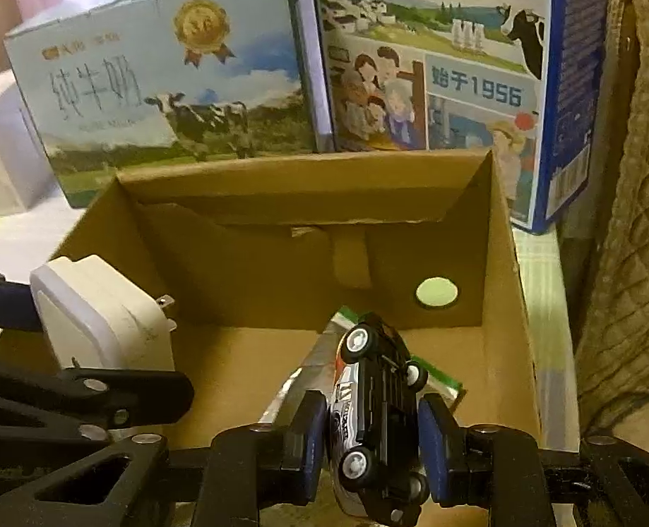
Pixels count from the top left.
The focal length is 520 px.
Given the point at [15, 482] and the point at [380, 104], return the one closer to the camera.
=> The point at [15, 482].
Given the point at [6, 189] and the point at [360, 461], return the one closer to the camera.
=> The point at [360, 461].
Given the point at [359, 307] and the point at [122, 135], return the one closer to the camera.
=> The point at [359, 307].
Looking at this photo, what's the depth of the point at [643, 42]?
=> About 33.4 centimeters.
